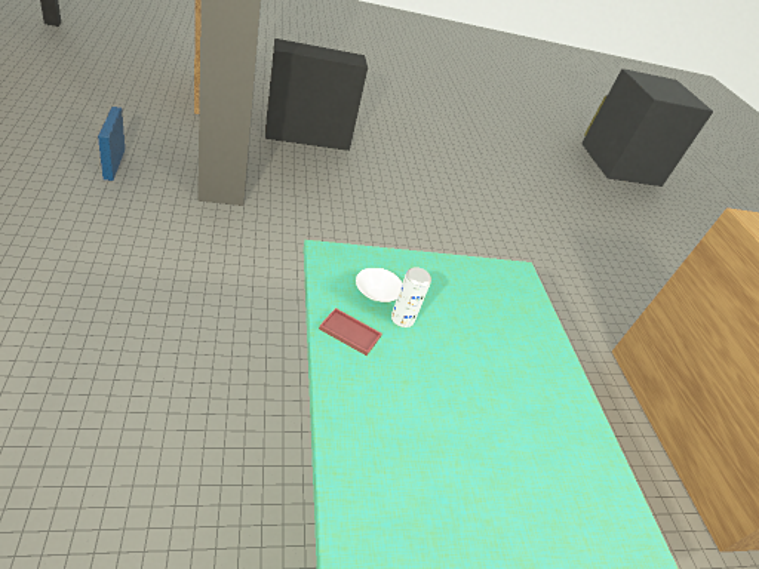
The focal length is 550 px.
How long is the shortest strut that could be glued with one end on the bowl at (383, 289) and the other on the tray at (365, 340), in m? 0.056 metres.
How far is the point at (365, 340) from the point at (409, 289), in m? 0.138 metres.
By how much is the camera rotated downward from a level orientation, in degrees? 41°.
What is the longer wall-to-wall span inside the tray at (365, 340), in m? 0.106 metres.
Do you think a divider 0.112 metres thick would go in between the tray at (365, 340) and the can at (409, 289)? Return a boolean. False
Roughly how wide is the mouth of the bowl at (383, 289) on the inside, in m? 0.102 metres.
